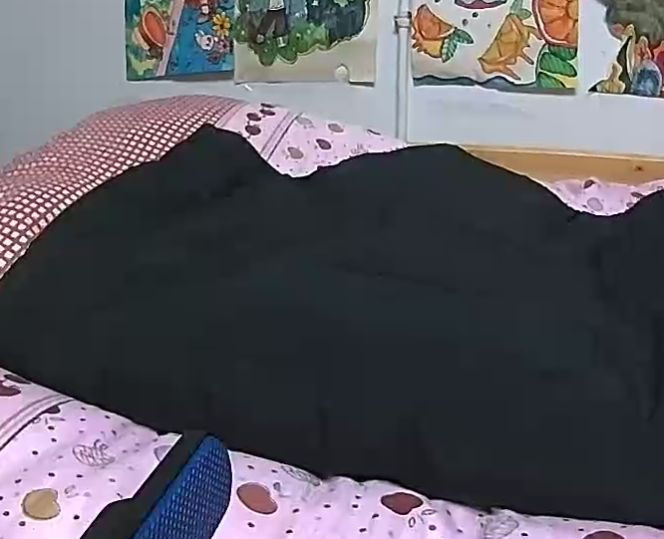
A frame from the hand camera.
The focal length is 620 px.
[request] Which is closest to the camera between the spot at <410, 196> and the spot at <168, 59>?
Options: the spot at <410, 196> | the spot at <168, 59>
[reply] the spot at <410, 196>
[request] The spot at <268, 258> vs the spot at <125, 219>, which is nearer the lens?
Options: the spot at <125, 219> | the spot at <268, 258>
[reply] the spot at <268, 258>
[request] ok so the spot at <430, 440> and the spot at <149, 537>, which one is further away from the camera in this shot
Options: the spot at <149, 537> | the spot at <430, 440>
[reply] the spot at <430, 440>
[request] how far away is the spot at <430, 440> from the spot at <410, 196>
Options: 192 millimetres | 126 millimetres | 82 millimetres
[reply] 192 millimetres
